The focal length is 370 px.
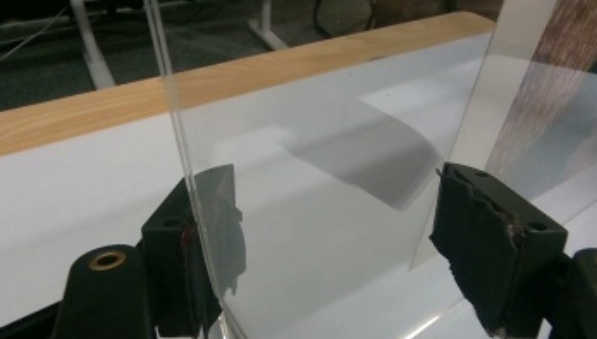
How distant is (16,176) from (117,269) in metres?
0.227

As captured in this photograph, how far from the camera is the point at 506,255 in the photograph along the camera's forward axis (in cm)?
7.1

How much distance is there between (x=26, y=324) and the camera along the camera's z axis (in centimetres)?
6.1

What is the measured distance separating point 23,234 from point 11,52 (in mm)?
1819

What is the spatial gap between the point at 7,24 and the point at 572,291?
225.1cm

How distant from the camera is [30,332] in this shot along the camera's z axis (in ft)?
0.200

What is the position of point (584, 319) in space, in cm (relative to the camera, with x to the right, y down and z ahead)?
(4.5, 2.4, 5.8)

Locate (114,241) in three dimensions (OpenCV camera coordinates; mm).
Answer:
(-103, 40, 207)

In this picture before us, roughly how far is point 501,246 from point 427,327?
12.9cm

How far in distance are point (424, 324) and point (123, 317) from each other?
0.165 m

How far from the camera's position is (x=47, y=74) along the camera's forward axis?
150.2cm

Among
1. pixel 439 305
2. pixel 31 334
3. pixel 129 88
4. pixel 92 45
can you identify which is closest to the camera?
pixel 31 334

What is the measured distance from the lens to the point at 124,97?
1.126 ft

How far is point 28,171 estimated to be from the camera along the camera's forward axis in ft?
0.792

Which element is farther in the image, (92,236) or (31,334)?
(92,236)

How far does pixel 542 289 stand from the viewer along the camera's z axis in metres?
0.071

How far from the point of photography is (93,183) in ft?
0.782

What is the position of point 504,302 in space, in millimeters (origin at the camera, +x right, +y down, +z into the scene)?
(40, 26, 72)

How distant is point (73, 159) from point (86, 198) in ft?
0.137

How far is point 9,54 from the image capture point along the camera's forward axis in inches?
62.03

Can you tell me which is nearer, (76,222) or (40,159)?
(76,222)

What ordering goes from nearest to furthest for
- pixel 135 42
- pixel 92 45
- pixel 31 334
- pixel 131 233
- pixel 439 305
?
1. pixel 31 334
2. pixel 439 305
3. pixel 131 233
4. pixel 92 45
5. pixel 135 42

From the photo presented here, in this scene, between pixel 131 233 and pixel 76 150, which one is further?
pixel 76 150
